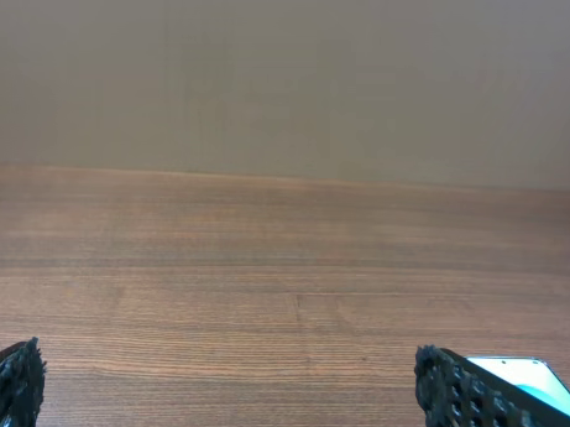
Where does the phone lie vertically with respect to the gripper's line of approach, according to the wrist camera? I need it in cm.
down: 16.8 cm
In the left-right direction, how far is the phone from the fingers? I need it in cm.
right: 22.4 cm
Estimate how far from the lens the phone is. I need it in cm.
about 31.0 cm
